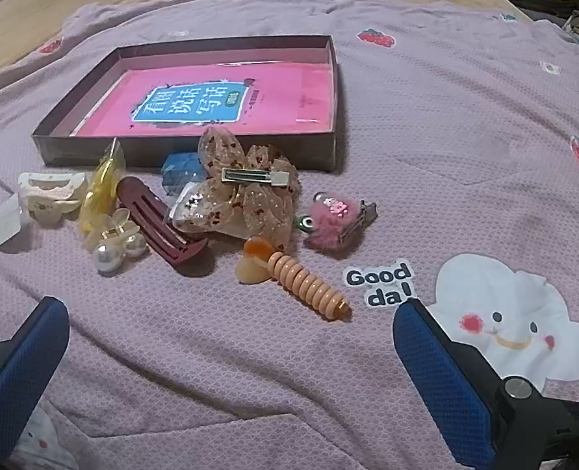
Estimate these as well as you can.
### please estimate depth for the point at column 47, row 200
298 mm

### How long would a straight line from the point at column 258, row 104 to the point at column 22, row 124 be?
310 mm

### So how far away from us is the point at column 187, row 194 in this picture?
294 mm

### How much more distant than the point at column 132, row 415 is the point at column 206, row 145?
72 mm

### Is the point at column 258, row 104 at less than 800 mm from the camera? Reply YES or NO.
YES

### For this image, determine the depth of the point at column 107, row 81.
467 mm

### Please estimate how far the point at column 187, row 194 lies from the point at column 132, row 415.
166 mm

